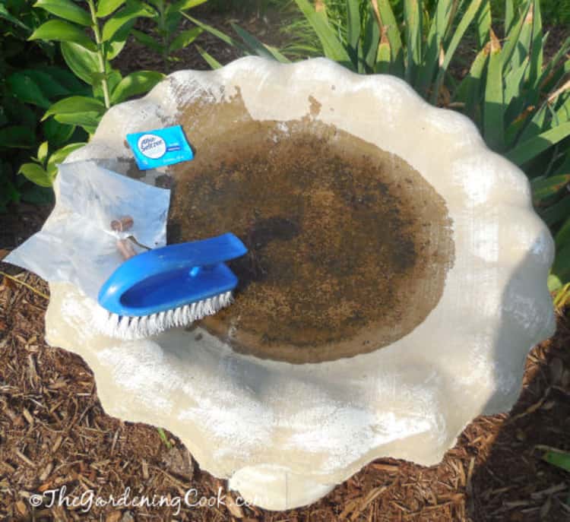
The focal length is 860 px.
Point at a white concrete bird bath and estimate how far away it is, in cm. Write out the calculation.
Position in the image: (327, 278)
Opposite edges: (148, 422), (482, 145)
Size in the image = sqrt((482 - 148)**2 + (422 - 145)**2) = 434 px
True size ~ 42.5 cm
Distance = focal length * true size / size in the image = 860 * 42.5 / 434 = 84.2 cm
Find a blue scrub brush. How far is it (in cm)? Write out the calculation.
Position in the image: (169, 288)
Opposite edges: (96, 321), (246, 251)
Size in the image = sqrt((246 - 96)**2 + (321 - 251)**2) = 166 px
True size ~ 15.0 cm
Distance = focal length * true size / size in the image = 860 * 15.0 / 166 = 77.7 cm
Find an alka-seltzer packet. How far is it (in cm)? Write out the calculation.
Position in the image: (159, 147)
Opposite edges: (131, 148), (189, 146)
Size in the image = sqrt((189 - 131)**2 + (148 - 146)**2) = 58 px
True size ~ 6.1 cm
Distance = focal length * true size / size in the image = 860 * 6.1 / 58 = 90.4 cm
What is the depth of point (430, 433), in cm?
74.1
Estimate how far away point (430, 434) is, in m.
0.74
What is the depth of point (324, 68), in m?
0.94
